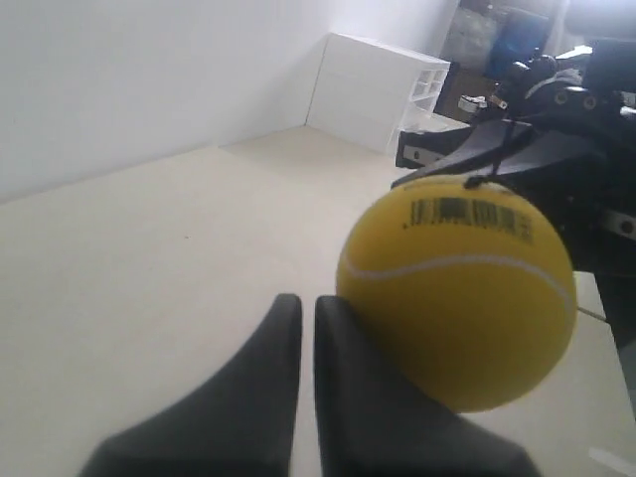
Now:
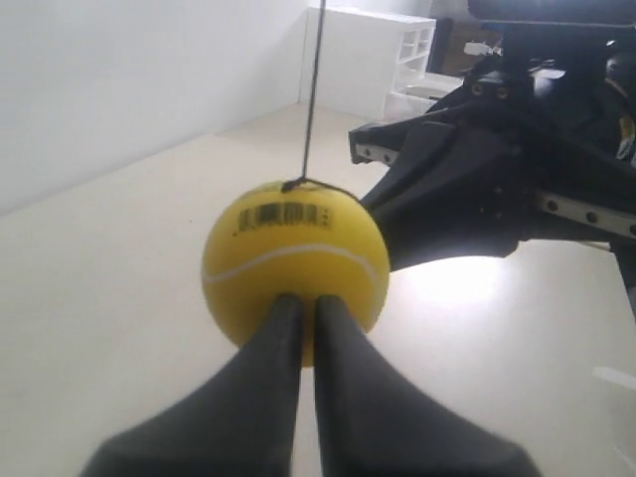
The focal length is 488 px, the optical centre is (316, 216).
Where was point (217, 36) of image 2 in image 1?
[237, 49]
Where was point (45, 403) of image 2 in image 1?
[16, 425]
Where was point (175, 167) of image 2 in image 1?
[177, 176]
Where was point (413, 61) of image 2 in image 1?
[424, 100]
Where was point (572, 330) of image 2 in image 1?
[572, 404]
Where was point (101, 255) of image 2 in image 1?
[93, 263]
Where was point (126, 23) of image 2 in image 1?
[151, 25]
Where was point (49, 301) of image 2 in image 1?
[31, 307]
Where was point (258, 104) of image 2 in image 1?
[267, 122]
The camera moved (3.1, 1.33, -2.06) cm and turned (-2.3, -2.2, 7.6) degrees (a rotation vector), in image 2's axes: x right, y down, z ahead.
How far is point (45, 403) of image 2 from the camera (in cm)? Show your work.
Same point in image 1: (16, 425)
Lens distortion: small
Corrected for the turn = (16, 425) rotated by (2.3, 2.2, -7.6) degrees = (74, 433)
Disparity in y = 433 − 403 = 30 px
Pixels from centre = 433 − 216 = 217 px
Depth = (focal length × move down − pixels from centre × move ahead) ÷ disparity = (488 × 1.33 − 217 × (-2.06)) ÷ 30 = (649.04 − (-447.02)) ÷ 30 = 1096.06 ÷ 30 = 36.5 cm
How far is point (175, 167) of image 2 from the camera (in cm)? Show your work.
Same point in image 1: (177, 176)
Lens distortion: small
Corrected for the turn = (177, 176) rotated by (2.3, 2.2, -7.6) degrees = (191, 174)
Disparity in x = 191 − 175 = 16 px
Pixels from centre = 191 − 316 = -125 px
Depth = (focal length × move right − pixels from centre × move ahead) ÷ disparity = (488 × 3.1 − (-125) × (-2.06)) ÷ 16 = (1512.8 − 257.5) ÷ 16 = 1255.3 ÷ 16 = 78.5 cm
